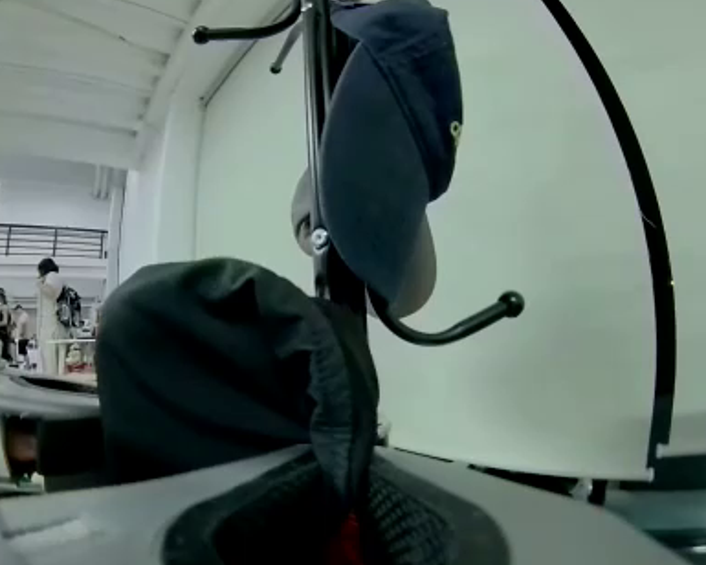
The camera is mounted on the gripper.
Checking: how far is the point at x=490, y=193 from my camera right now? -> Its depth is about 47.9 cm.
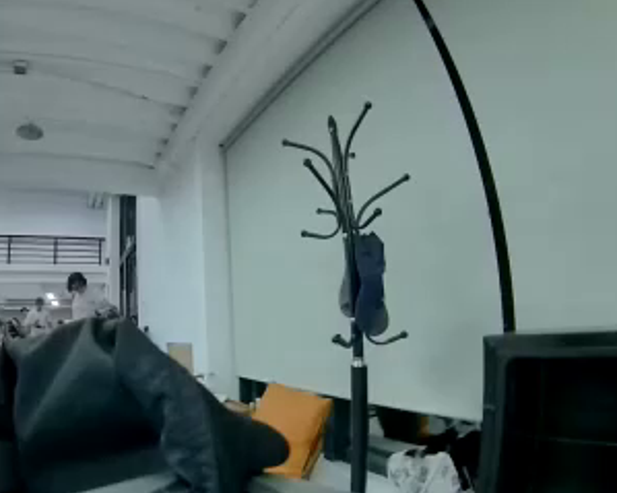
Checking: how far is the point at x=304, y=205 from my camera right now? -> Its depth is about 171.6 cm.
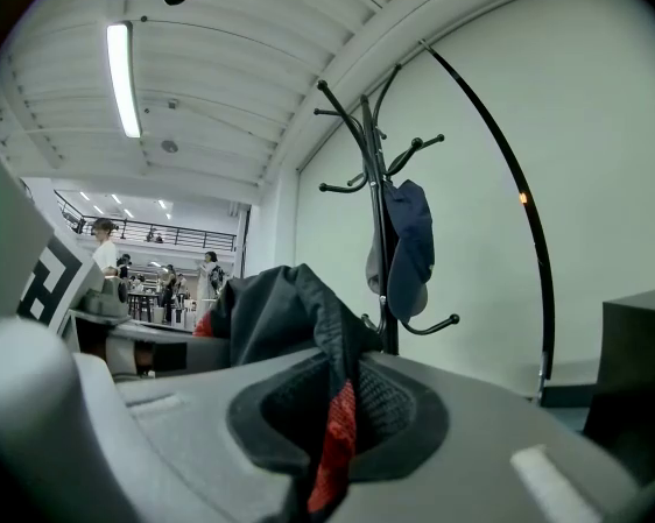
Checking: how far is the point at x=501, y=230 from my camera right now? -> Its depth is about 39.7 cm.
